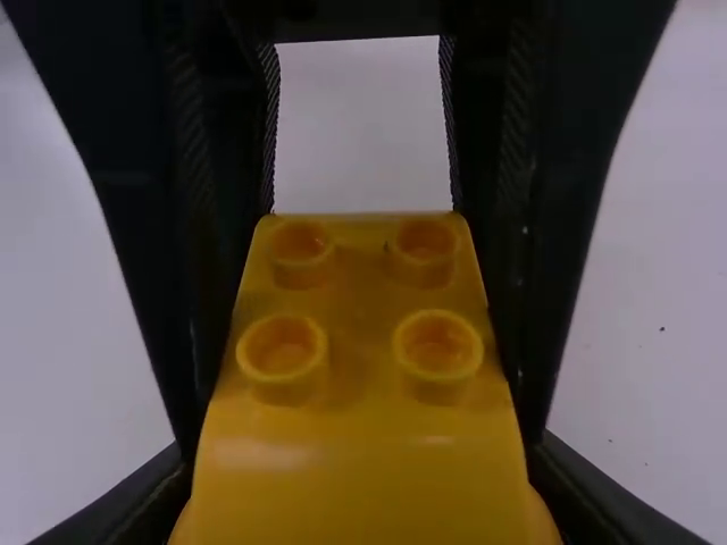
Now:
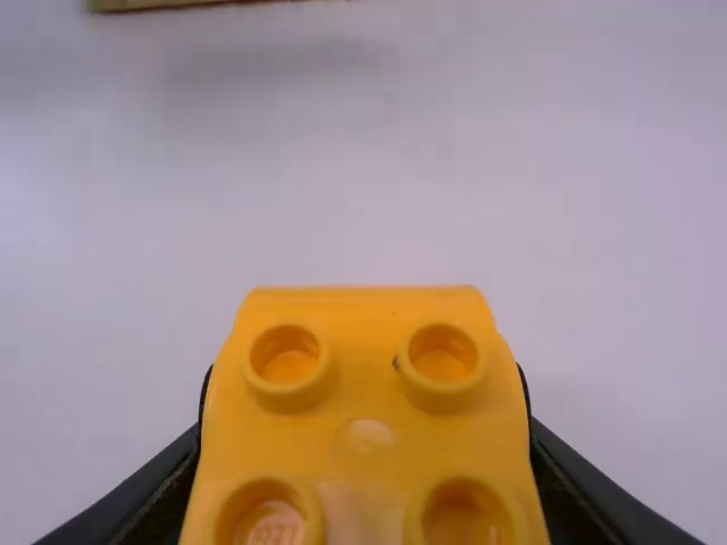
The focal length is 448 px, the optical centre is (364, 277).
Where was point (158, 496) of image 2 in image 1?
on the gripper
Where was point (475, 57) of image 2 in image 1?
[682, 69]
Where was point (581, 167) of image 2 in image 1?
out of view
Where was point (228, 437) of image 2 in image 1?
moved
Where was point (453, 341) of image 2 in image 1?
moved
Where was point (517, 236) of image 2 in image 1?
out of view
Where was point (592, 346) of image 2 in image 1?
out of view
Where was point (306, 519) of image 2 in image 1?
moved
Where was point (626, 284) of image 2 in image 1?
out of view
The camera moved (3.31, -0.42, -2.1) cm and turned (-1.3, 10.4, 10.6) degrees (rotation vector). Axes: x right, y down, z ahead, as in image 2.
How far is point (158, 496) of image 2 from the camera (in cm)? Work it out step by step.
In image 1: it moves with the camera, so can't triangulate
Estimated depth ≈ 6.0 cm
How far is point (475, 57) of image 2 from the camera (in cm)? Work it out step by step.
In image 1: (682, 69)
Lens distortion: small
Corrected for the turn = (682, 69) rotated by (1.3, -10.4, -10.6) degrees = (537, 33)
Parallax in x = 537 − 475 = 62 px
Pixels from centre = 537 − 364 = 173 px
Depth = (focal length × move right − pixels from centre × move ahead) / parallax = (448 × 3.31 − 173 × (-2.1)) / 62 = (1482.88 − (-363.3)) / 62 = 1846.18 / 62 = 29.8 cm
